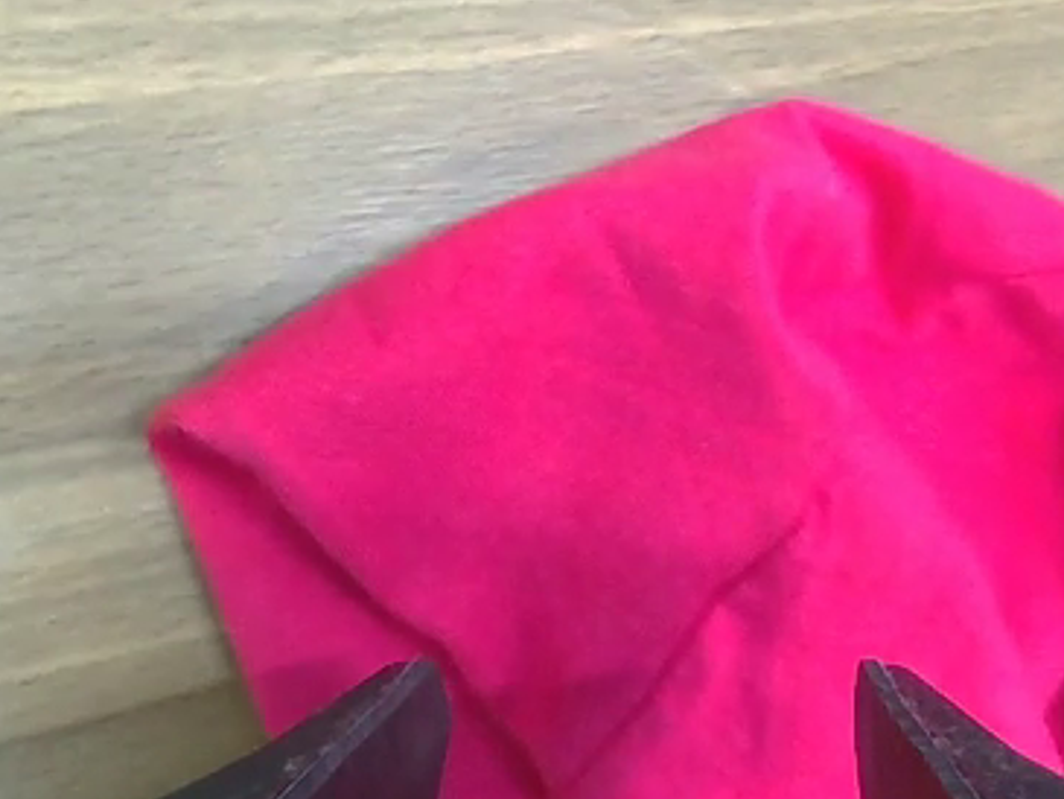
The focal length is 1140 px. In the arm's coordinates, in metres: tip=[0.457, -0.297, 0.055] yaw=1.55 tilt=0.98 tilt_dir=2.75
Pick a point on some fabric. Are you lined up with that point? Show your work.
Fabric: at (791, 398)
Going straight down, the gripper lands at: (585, 672)
Gap right in the picture ≈ 0.026 m
Gap up in the picture ≈ 0.041 m
Picture right, in the arm's axes = (cos(yaw), sin(yaw)) = (cos(1.55), sin(1.55)) = (0.021, 1.000)
Picture up, in the arm's axes = (-sin(yaw), cos(yaw)) = (-1.000, 0.021)
Move = gap right * picture right + gap up * picture up = 0.026 * (0.021, 1.000) + 0.041 * (-1.000, 0.021) = (-0.040, 0.027) m
Goal = tip + move = (0.457, -0.297) + (-0.040, 0.027) = (0.417, -0.270) m
Length of the move = sqrt((-0.040)^2 + 0.027^2) = 0.048 m
Lined up (within 0.02 m)? 0.048 >= 0.02, so no
